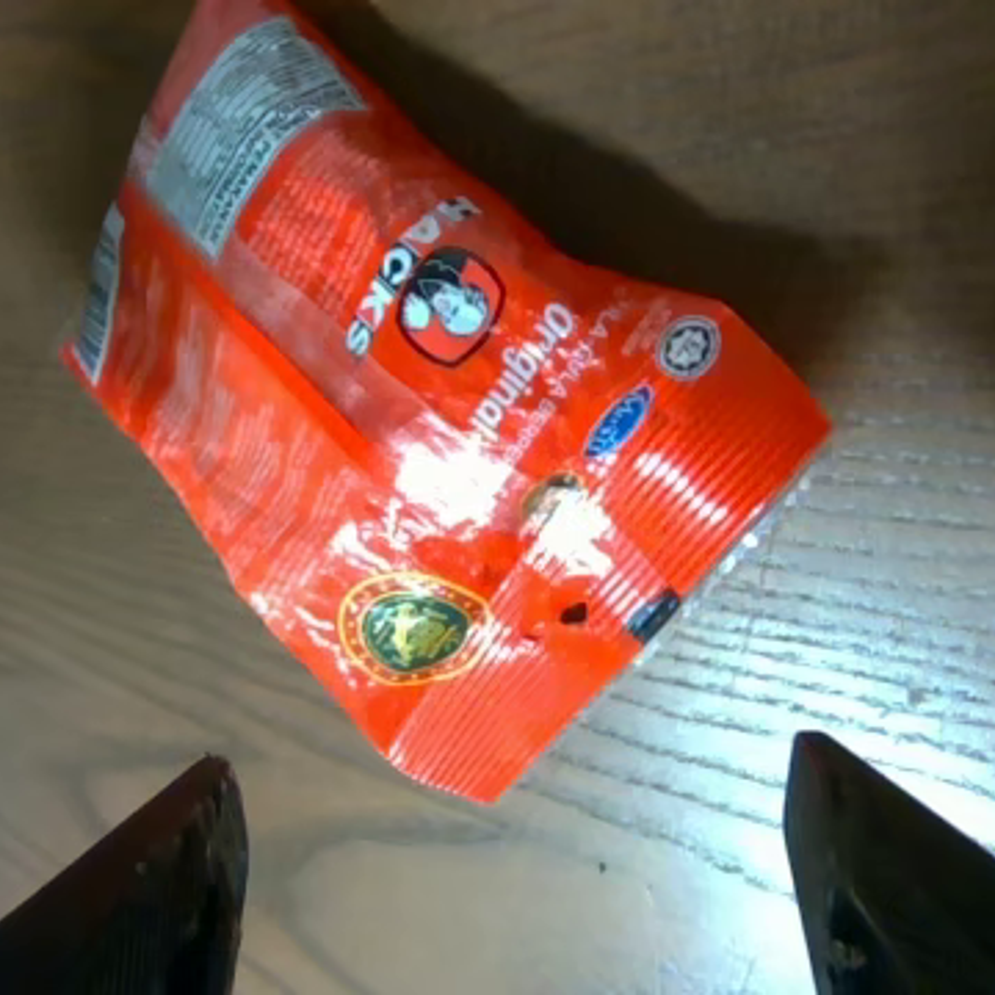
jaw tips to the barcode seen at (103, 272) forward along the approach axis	12 centimetres
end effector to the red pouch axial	6 centimetres
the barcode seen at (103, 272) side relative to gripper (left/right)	Left
